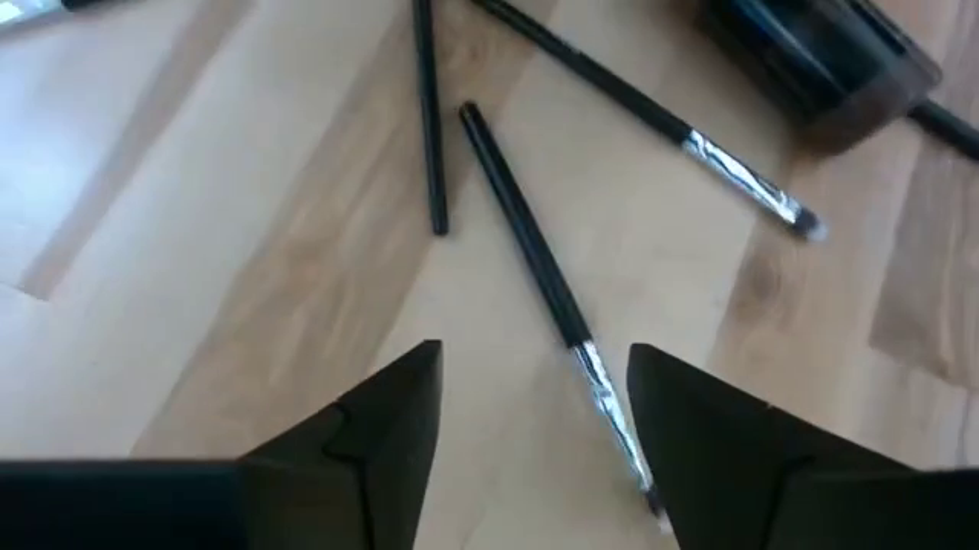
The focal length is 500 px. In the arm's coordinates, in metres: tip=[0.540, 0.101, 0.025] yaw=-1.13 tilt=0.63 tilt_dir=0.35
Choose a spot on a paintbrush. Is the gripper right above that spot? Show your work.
Paintbrush: pixel (563, 309)
Spot straight below the gripper: (519, 373)
Offset right in the image ≈ 0.013 m
Offset up in the image ≈ 0.018 m
Image right, in the arm's axes = (cos(yaw), sin(yaw)) = (cos(-1.13), sin(-1.13)) = (0.427, -0.904)
Image up, in the arm's axes = (-sin(yaw), cos(yaw)) = (0.904, 0.427)
Move = offset right × image right + offset up × image up = 0.013 × (0.427, -0.904) + 0.018 × (0.904, 0.427) = (0.022, -0.004) m
New position = tip + move = (0.540, 0.101) + (0.022, -0.004) = (0.562, 0.097) m
Distance to move = √(0.022² + (-0.004)²) = 0.022 m
Lined up (within 0.02 m)? 0.022 ≥ 0.02, so no
